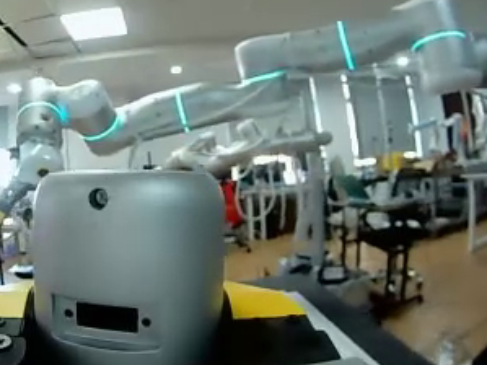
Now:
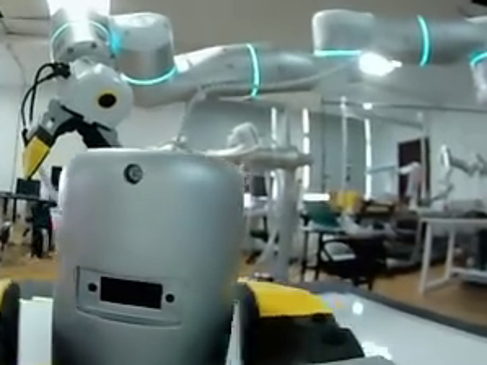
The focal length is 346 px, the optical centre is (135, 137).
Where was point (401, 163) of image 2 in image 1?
[446, 115]
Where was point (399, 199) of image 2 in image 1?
[446, 154]
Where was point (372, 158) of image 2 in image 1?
[417, 114]
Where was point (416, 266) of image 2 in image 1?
[465, 223]
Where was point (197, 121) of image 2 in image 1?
hidden
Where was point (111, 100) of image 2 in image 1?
[45, 171]
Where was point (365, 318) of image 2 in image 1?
hidden
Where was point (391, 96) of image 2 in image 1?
hidden
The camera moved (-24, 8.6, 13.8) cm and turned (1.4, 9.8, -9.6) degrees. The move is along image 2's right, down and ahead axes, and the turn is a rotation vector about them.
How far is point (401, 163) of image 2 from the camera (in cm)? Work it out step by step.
Same point in image 1: (446, 115)
Lens distortion: too large to triangulate
Depth ≈ 414.6 cm
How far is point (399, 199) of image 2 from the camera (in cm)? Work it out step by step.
Same point in image 1: (446, 154)
Lens distortion: too large to triangulate
Depth ≈ 406.4 cm
